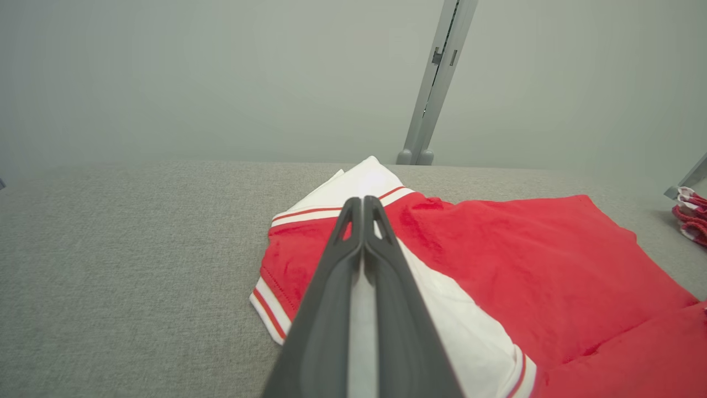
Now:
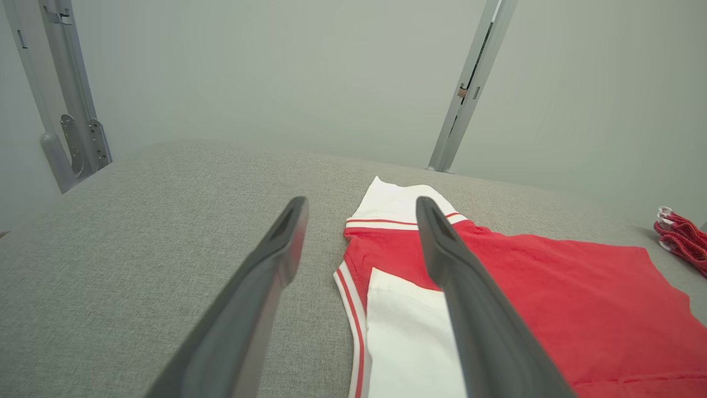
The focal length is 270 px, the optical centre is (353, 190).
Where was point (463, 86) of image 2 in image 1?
[437, 51]
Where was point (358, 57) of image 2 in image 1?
[305, 21]
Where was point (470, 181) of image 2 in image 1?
[464, 178]
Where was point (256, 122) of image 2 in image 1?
[184, 119]
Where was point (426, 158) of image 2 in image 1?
[401, 139]
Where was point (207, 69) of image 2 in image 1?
[104, 57]
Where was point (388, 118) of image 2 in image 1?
[352, 97]
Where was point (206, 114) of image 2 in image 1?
[116, 115]
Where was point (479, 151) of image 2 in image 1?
[459, 125]
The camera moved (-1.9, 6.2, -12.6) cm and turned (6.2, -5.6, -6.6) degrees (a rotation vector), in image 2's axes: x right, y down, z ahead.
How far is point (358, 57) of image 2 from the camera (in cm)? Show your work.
Same point in image 1: (305, 21)
Lens distortion: small
Without the rotation = (305, 21) rotated by (-6.2, 5.6, 6.6) degrees = (351, 58)
Parallax in x = 351 - 358 = -7 px, too small to triangulate
Estimated depth: about 68.7 cm
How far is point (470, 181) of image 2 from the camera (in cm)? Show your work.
Same point in image 1: (464, 178)
Lens distortion: small
Without the rotation = (464, 178) rotated by (-6.2, 5.6, 6.6) degrees = (496, 222)
Parallax in y = 222 - 181 = 41 px
Pixels from centre = 222 - 190 = 32 px
Depth = (focal length * move down - pixels from centre * move ahead) / parallax = (270 * 6.2 - 32 * (-12.6)) / 41 = (1674 - (-403.2)) / 41 = 2077.2 / 41 = 50.7 cm
